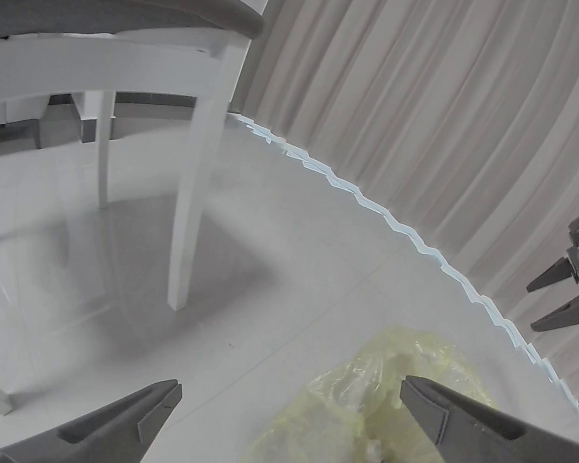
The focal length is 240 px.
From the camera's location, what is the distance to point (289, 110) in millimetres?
1603

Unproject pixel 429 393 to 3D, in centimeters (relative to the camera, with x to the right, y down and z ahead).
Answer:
(4.9, 5.3, 6.4)

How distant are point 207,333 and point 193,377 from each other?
8.6 centimetres

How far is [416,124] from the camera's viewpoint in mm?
1146

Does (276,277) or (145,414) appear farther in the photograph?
(276,277)

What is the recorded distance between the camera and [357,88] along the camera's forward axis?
1.32 m

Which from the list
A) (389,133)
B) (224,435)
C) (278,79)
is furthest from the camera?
(278,79)

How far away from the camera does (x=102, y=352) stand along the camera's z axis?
280 mm

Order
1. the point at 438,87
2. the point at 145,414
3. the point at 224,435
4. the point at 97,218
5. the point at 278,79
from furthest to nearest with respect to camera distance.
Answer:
the point at 278,79, the point at 438,87, the point at 97,218, the point at 224,435, the point at 145,414

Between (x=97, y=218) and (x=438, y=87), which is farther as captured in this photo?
(x=438, y=87)

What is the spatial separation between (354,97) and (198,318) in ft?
4.78

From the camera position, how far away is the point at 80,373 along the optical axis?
239 mm

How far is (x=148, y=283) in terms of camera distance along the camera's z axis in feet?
1.37

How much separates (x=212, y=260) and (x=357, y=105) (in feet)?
4.28

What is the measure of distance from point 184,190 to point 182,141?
3.150ft

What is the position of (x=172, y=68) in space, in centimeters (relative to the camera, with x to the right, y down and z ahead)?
(-9.5, -13.9, 17.2)

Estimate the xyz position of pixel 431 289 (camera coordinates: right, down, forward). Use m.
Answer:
(0.580, 0.222, 0.880)

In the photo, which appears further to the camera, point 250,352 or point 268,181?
point 268,181

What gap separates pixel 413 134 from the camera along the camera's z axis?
3.851ft

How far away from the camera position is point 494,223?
0.96 meters

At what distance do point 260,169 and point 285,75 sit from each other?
3.027 feet

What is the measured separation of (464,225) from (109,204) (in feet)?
4.83

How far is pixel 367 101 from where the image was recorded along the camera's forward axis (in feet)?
4.28
